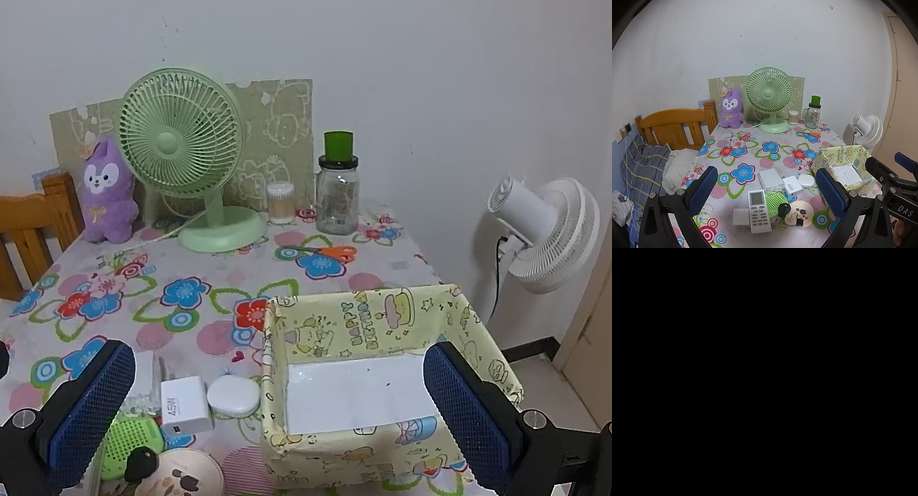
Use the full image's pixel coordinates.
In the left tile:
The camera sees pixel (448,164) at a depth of 30.2 inches.
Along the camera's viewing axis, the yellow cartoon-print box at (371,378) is 13.6 inches out.
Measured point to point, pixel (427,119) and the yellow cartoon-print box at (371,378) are 23.5 inches apart.
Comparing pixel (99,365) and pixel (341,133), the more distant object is pixel (341,133).
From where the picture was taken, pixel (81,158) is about 25.7 inches away.
